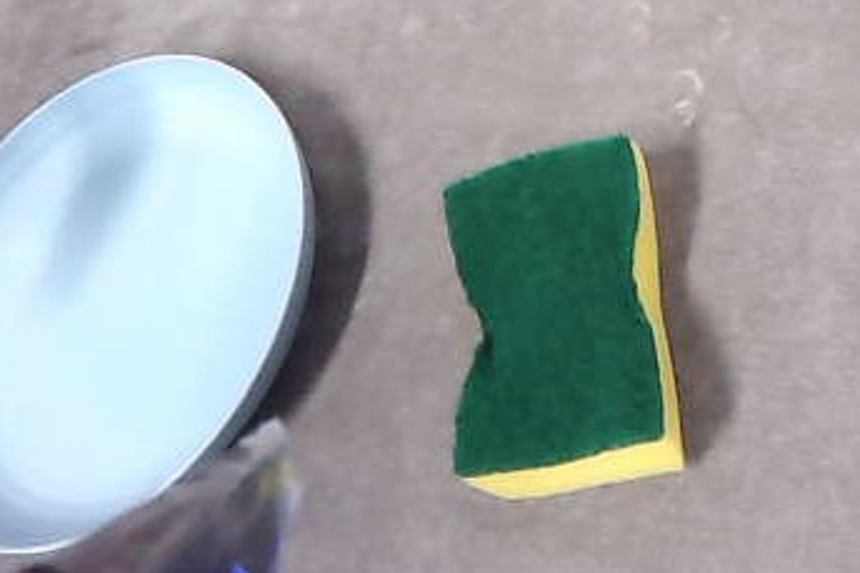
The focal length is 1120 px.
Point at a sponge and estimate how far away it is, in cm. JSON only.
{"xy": [566, 409], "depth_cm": 32.3}
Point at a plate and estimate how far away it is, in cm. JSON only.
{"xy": [111, 283], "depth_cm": 45.9}
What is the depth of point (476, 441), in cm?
33.2
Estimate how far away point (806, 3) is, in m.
0.381
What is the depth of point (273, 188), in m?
0.436
